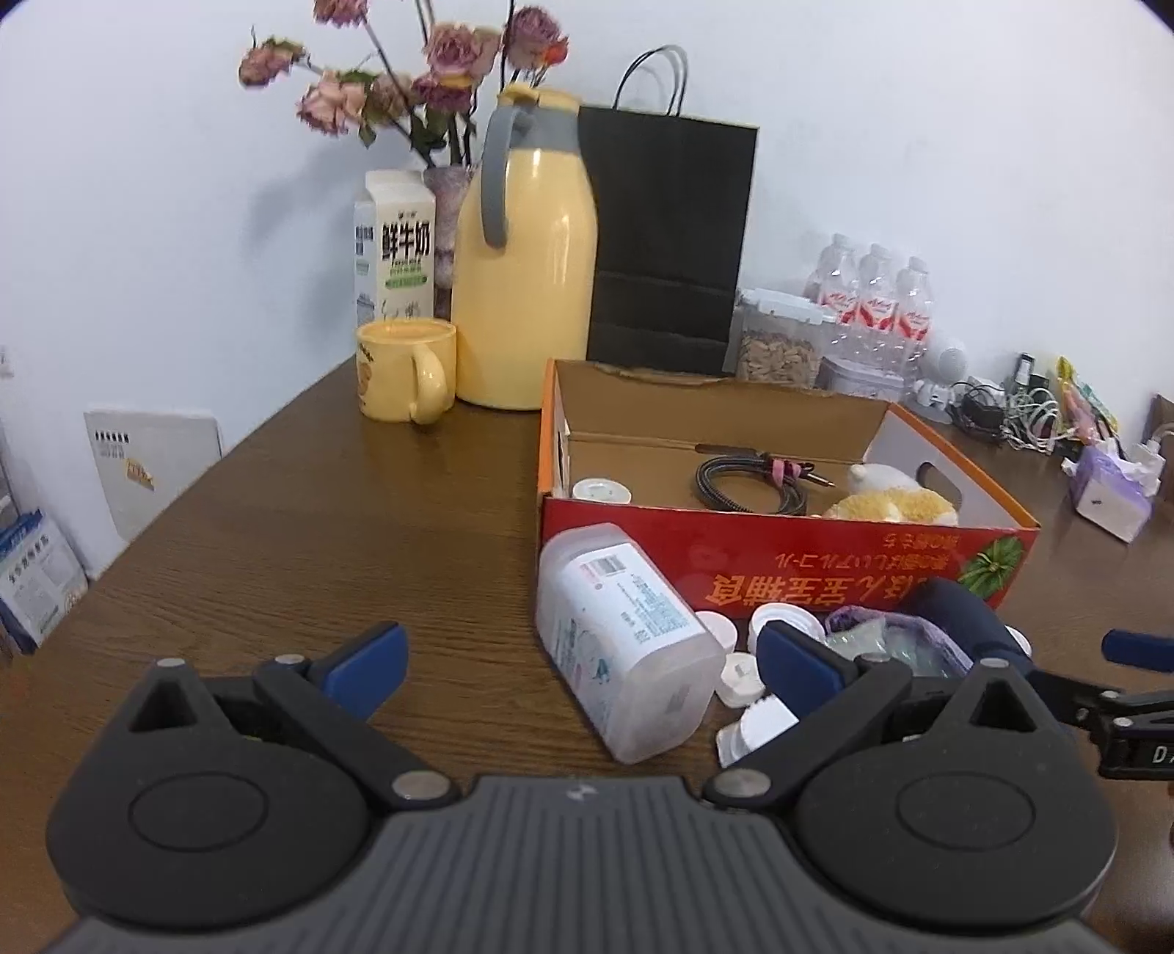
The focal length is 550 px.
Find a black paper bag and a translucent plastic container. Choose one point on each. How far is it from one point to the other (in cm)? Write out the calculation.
Black paper bag: at (670, 180), depth ≈ 54.3 cm
Translucent plastic container: at (633, 654), depth ≈ 18.1 cm
Difference in the image plane ≈ 41.3 cm
Depth difference = 54.3 − 18.1 = 36.2 cm
Total distance = √(difference in the image plane² + depth difference²) = √(41.3² + 36.2²) = 54.9 cm
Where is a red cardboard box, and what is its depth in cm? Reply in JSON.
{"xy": [637, 428], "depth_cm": 47.4}
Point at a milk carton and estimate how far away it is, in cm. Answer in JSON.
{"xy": [393, 207], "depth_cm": 50.0}
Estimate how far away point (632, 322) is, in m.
0.62
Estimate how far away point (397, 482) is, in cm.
38.7
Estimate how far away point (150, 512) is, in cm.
91.7
